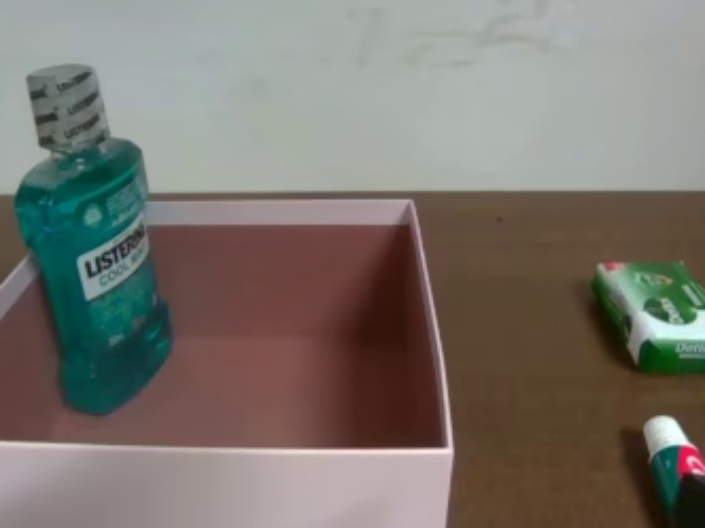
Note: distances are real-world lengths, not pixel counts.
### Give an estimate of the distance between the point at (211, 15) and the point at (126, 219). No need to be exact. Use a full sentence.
The real-world distance between the point at (211, 15) and the point at (126, 219) is approximately 29 cm.

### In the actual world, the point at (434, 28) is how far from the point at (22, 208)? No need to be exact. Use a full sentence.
Between the point at (434, 28) and the point at (22, 208), the distance is 38 cm.

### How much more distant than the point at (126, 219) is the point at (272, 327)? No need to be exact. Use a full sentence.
Relative to the point at (126, 219), the point at (272, 327) is further back by 9 cm.

